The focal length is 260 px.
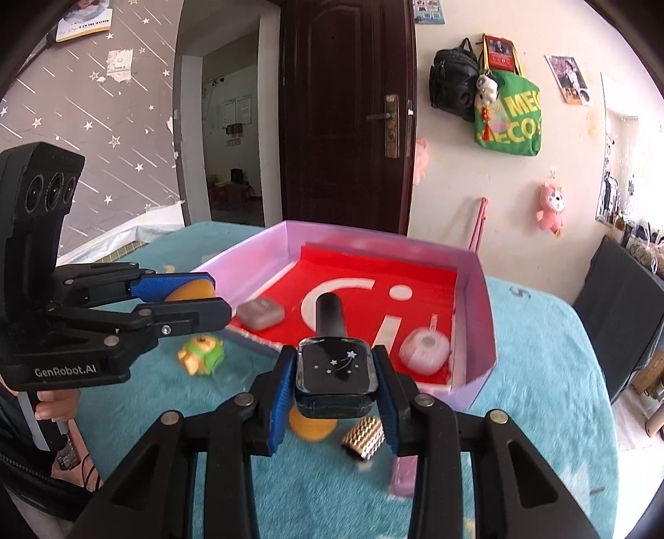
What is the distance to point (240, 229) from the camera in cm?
59.0

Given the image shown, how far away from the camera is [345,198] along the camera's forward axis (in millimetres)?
1105

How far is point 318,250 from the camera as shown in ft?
1.322

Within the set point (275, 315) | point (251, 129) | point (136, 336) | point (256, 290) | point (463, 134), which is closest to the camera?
point (136, 336)

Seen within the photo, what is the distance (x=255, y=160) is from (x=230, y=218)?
3.857 feet

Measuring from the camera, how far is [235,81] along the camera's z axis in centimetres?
308.2

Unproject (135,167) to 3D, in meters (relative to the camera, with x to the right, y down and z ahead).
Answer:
(-0.589, -0.360, 0.524)

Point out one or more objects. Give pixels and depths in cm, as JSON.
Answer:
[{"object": "pale pink round case", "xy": [424, 347], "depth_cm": 21.9}, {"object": "studded gold cylinder", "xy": [363, 438], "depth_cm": 15.2}, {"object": "box", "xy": [482, 315], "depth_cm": 22.1}, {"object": "black nail polish bottle", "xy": [335, 365], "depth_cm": 10.2}, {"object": "grey block", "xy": [260, 311], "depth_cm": 27.3}]

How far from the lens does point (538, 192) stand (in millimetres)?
845

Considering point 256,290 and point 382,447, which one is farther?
point 256,290

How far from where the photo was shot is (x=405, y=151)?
0.818 m

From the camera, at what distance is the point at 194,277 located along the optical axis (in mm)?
153

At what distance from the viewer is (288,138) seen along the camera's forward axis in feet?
3.906

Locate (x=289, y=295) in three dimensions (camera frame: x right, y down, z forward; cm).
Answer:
(-5.8, 1.1, 34.0)

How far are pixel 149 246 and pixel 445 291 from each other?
0.686m

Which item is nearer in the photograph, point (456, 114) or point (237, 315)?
point (237, 315)

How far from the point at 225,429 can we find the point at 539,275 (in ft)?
4.822

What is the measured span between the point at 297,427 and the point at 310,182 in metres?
1.234
